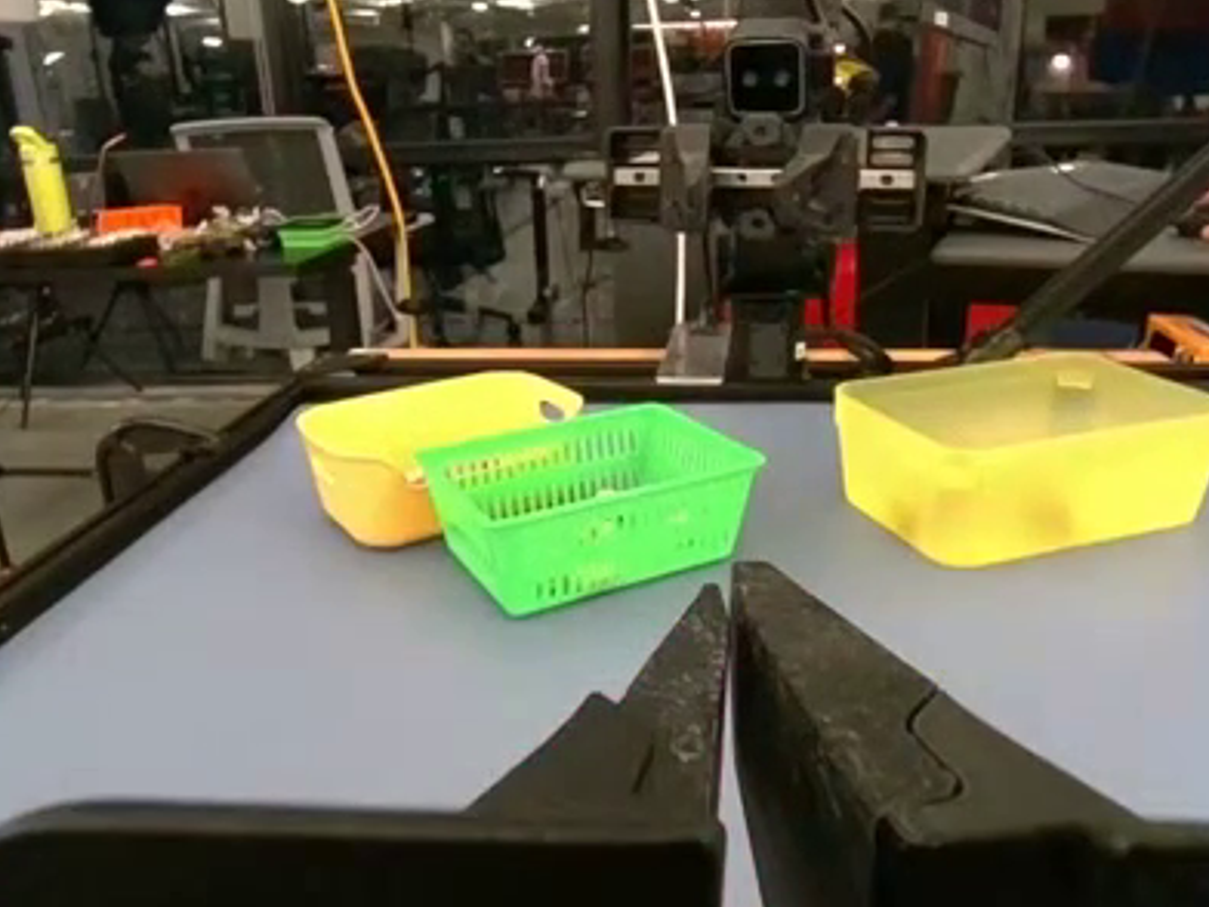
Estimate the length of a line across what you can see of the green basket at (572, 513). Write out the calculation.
True span ≈ 15.7 cm
Edge pixels: (447, 539), (760, 468)
Span in the image = √((760 - 447)² + (539 - 468)²) = 321 px
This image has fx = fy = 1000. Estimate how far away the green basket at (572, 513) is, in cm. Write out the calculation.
Distance = focal length × true span / span in the image = 1000 × 15.7 / 321 = 48.9 cm
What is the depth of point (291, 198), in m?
2.545
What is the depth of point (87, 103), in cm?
279.9
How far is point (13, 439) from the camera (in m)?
2.795
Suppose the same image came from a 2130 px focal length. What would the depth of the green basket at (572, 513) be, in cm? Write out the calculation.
Distance = focal length × true span / span in the image = 2130 × 15.7 / 321 = 104.2 cm
